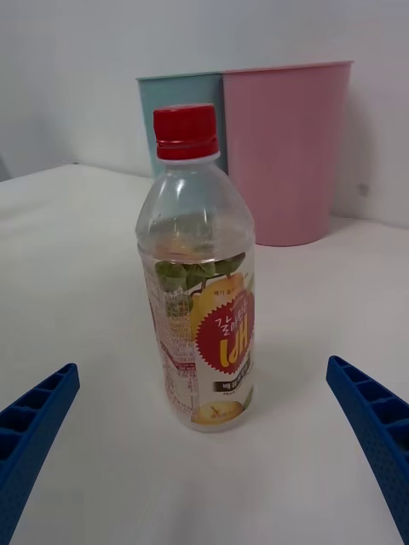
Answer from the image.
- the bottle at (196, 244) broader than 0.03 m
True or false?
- true
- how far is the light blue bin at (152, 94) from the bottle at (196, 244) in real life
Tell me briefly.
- About 0.403 m apart.
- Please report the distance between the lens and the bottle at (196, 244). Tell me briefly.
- Somewhere near 0.167 m.
